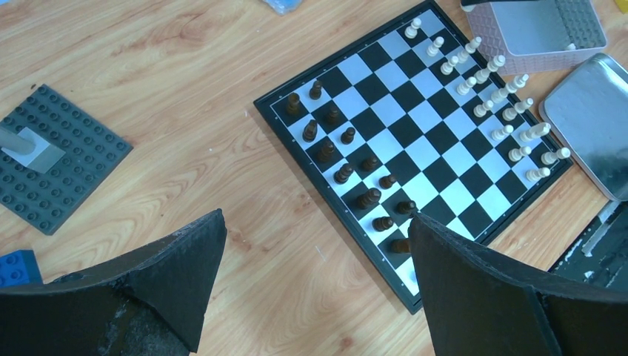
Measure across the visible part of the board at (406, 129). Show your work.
Physical size ~ 31.4 cm
Edge pixels: (344, 49), (492, 239)
Size in the image = sqrt((492 - 344)**2 + (239 - 49)**2) = 241 px
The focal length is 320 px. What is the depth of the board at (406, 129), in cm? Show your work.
Distance = focal length * physical size / size in the image = 320 * 31.4 / 241 = 41.7 cm
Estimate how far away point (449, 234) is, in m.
0.114
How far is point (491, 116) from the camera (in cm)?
44.3
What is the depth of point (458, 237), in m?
0.111
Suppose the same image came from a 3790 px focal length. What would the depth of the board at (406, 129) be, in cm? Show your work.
Distance = focal length * physical size / size in the image = 3790 * 31.4 / 241 = 493.8 cm
